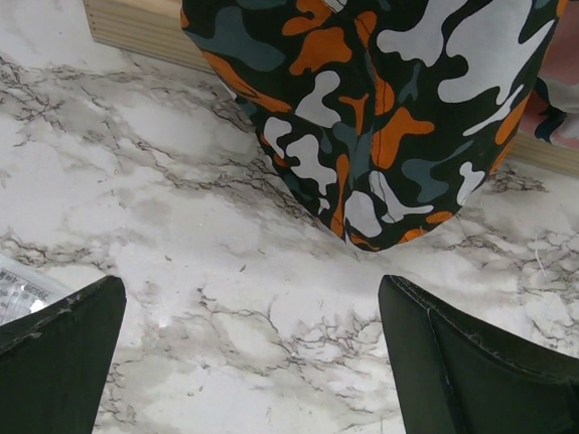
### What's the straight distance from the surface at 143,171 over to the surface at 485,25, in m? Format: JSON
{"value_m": 0.262}

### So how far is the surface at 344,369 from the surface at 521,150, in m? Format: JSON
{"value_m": 0.267}

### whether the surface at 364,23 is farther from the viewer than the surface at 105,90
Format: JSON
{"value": false}

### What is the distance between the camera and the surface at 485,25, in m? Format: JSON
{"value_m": 0.149}

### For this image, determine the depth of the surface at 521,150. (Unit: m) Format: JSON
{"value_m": 0.416}

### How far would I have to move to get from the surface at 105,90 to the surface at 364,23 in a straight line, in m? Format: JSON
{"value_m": 0.245}

